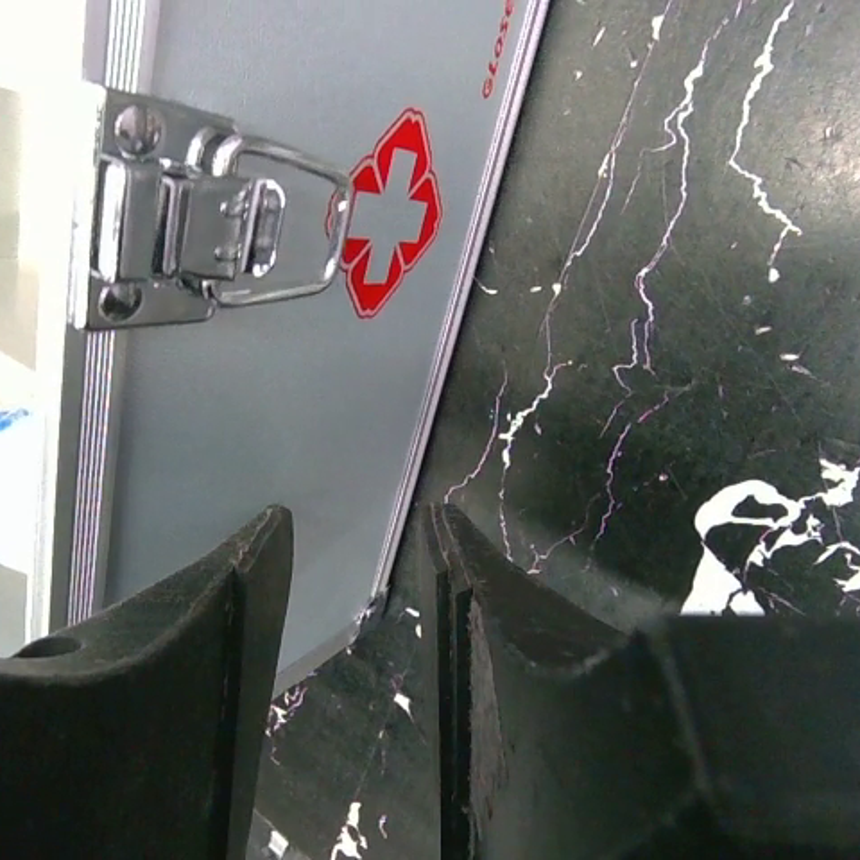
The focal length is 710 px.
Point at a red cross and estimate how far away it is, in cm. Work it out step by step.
Location: (393, 212)
Edges: (383, 309), (408, 108)
Apparent span = sqrt((408 - 383)^2 + (309 - 108)^2) = 203 px
Actual span: about 4.1 cm
Depth = focal length * actual span / apparent span = 710 * 4.1 / 203 = 14.3 cm
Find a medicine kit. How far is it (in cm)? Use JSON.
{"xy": [262, 448], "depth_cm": 14.1}
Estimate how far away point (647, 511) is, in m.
0.172
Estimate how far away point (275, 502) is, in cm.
15.3
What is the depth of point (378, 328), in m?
0.157
